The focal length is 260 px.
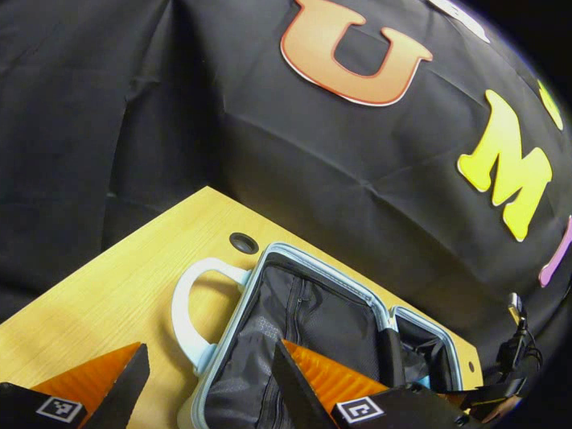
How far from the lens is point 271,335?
22.0 centimetres

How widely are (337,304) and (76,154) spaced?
54.3 cm

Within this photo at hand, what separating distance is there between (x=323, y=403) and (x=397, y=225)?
18.70 inches

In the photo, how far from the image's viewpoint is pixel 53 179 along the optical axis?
0.34 meters

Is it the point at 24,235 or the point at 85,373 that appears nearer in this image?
the point at 85,373

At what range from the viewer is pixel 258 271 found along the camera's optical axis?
0.26m

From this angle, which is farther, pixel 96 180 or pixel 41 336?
pixel 96 180

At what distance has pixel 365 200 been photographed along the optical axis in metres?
0.49

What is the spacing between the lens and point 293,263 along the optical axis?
0.32 m

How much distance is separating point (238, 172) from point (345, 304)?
1.122 feet

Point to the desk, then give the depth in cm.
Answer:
(91,324), 14.7 cm

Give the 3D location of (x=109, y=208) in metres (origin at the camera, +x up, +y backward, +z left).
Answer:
(0.027, -0.499, 0.413)

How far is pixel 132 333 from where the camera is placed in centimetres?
16.6

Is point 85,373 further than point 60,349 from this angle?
No

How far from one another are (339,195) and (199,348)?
1.327 ft

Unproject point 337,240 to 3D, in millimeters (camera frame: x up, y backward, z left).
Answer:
(-58, -526, -109)

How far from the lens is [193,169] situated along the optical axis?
51.0 centimetres

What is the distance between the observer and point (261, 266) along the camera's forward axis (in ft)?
0.89
